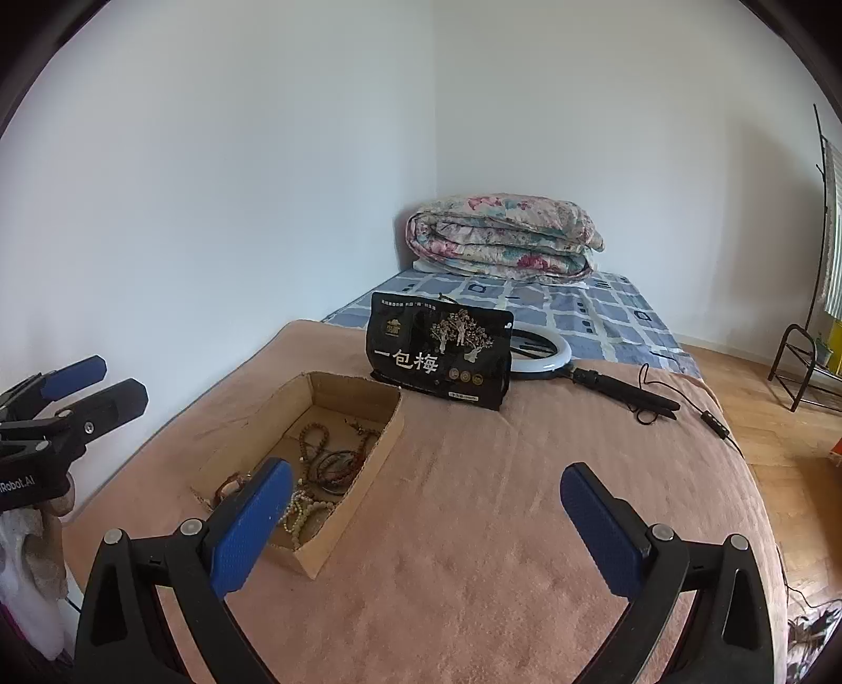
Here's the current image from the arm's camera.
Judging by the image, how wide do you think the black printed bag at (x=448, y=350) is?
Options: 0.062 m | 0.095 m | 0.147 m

0.147 m

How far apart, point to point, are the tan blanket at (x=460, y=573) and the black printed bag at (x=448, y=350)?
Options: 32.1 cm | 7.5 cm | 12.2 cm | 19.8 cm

32.1 cm

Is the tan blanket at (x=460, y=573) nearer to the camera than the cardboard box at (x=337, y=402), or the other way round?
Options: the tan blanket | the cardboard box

the tan blanket

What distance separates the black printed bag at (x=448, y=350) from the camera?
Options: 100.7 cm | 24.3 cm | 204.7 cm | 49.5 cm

49.5 cm

